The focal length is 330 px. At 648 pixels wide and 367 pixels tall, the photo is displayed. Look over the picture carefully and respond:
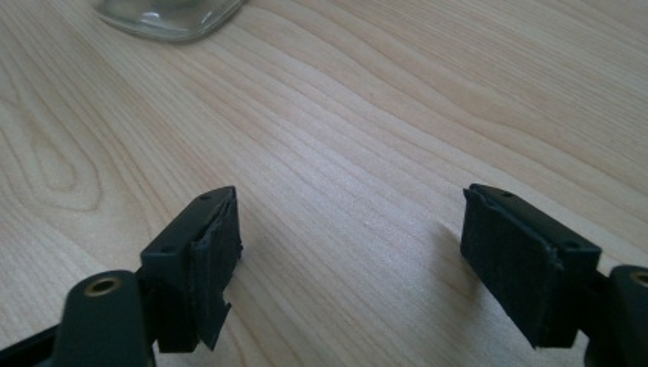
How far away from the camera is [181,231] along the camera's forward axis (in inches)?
2.63

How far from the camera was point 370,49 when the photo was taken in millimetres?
152

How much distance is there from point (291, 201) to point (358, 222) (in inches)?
0.94

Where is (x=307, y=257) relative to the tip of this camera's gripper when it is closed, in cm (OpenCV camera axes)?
(-1.4, 1.7, -0.9)

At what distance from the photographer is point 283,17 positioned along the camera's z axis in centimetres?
16.4

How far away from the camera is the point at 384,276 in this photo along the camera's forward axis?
0.332 ft

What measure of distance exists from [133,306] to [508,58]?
16.7cm

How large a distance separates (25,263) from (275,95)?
102mm

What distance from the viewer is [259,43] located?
6.09 inches

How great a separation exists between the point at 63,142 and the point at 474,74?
0.169m

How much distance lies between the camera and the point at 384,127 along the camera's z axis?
5.10 inches

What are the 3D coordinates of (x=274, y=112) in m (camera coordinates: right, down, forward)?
(-0.020, -0.028, 0.133)

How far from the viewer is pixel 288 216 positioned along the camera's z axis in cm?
11.1

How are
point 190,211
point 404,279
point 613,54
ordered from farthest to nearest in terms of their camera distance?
point 613,54 > point 404,279 > point 190,211

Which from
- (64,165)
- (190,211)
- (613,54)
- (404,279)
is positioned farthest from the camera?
(613,54)

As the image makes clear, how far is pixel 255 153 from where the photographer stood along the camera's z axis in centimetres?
12.4

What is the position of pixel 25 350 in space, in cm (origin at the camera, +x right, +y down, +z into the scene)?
(-5.1, 2.9, 5.7)

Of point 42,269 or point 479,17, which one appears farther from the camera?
point 479,17

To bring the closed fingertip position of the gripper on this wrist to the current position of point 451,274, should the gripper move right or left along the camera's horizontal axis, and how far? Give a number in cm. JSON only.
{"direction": "right", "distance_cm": 3.0}

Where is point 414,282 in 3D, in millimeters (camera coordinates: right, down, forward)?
(28, 30, 100)

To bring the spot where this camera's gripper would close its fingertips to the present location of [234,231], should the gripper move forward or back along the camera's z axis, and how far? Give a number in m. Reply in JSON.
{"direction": "back", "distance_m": 0.027}

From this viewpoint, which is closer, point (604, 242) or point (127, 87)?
point (604, 242)

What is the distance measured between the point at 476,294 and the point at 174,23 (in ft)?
0.562

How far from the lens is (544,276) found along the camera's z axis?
61mm

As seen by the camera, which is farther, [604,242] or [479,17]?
[479,17]

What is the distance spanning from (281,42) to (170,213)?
93mm

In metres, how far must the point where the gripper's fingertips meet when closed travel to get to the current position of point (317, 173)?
0.016
